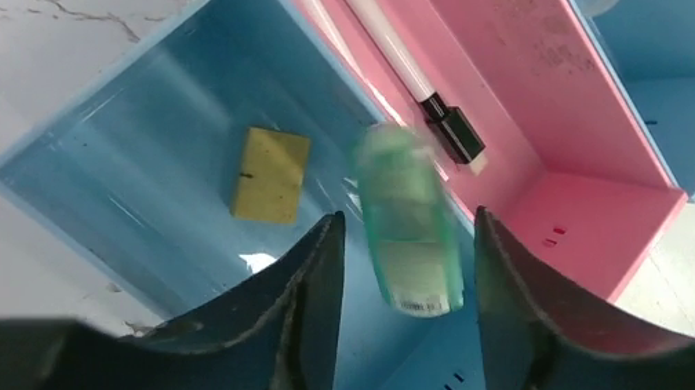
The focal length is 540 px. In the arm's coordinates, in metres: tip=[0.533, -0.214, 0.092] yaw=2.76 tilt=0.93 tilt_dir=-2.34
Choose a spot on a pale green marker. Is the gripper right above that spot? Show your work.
Pale green marker: pixel (410, 223)
Spot straight below the gripper: (408, 223)
Gap right in the image: about -0.007 m
Gap up in the image: about 0.003 m
Image right, in the arm's axes = (cos(yaw), sin(yaw)) = (cos(2.76), sin(2.76)) = (-0.928, 0.372)
Image up, in the arm's axes = (-sin(yaw), cos(yaw)) = (-0.372, -0.928)
Move = gap right * image right + gap up * image up = -0.007 * (-0.928, 0.372) + 0.003 * (-0.372, -0.928) = (0.005, -0.005) m
Target = tip + move = (0.533, -0.214) + (0.005, -0.005) = (0.538, -0.219) m
Length of the move = sqrt(0.005^2 + (-0.005)^2) = 0.007 m
Lined up (within 0.02 m)? 0.007 < 0.02, so yes
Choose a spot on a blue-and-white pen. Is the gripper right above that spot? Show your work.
Blue-and-white pen: pixel (321, 13)
Spot straight below the gripper: (408, 223)
Gap right in the image: about -0.005 m
Gap up in the image: about 0.069 m
Image right, in the arm's axes = (cos(yaw), sin(yaw)) = (cos(2.76), sin(2.76)) = (-0.928, 0.372)
Image up, in the arm's axes = (-sin(yaw), cos(yaw)) = (-0.372, -0.928)
Move = gap right * image right + gap up * image up = -0.005 * (-0.928, 0.372) + 0.069 * (-0.372, -0.928) = (-0.021, -0.066) m
Target = tip + move = (0.533, -0.214) + (-0.021, -0.066) = (0.512, -0.280) m
Length of the move = sqrt((-0.021)^2 + (-0.066)^2) = 0.069 m
Lined up (within 0.02 m)? 0.069 >= 0.02, so no
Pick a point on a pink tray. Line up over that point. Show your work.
Pink tray: pixel (517, 31)
Spot straight below the gripper: (408, 223)
Gap right in the image: about 0.061 m
Gap up in the image: about 0.062 m
Image right, in the arm's axes = (cos(yaw), sin(yaw)) = (cos(2.76), sin(2.76)) = (-0.928, 0.372)
Image up, in the arm's axes = (-sin(yaw), cos(yaw)) = (-0.372, -0.928)
Move = gap right * image right + gap up * image up = 0.061 * (-0.928, 0.372) + 0.062 * (-0.372, -0.928) = (-0.080, -0.035) m
Target = tip + move = (0.533, -0.214) + (-0.080, -0.035) = (0.453, -0.249) m
Length of the move = sqrt((-0.080)^2 + (-0.035)^2) = 0.087 m
Lined up before moving (within 0.02 m)? 0.087 >= 0.02, so no
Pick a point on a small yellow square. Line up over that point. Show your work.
Small yellow square: pixel (272, 174)
Spot straight below the gripper: (408, 223)
Gap right in the image: about -0.025 m
Gap up in the image: about 0.011 m
Image right, in the arm's axes = (cos(yaw), sin(yaw)) = (cos(2.76), sin(2.76)) = (-0.928, 0.372)
Image up, in the arm's axes = (-sin(yaw), cos(yaw)) = (-0.372, -0.928)
Move = gap right * image right + gap up * image up = -0.025 * (-0.928, 0.372) + 0.011 * (-0.372, -0.928) = (0.019, -0.020) m
Target = tip + move = (0.533, -0.214) + (0.019, -0.020) = (0.552, -0.234) m
Length of the move = sqrt(0.019^2 + (-0.020)^2) = 0.028 m
Lined up before moving (within 0.02 m)? 0.028 >= 0.02, so no
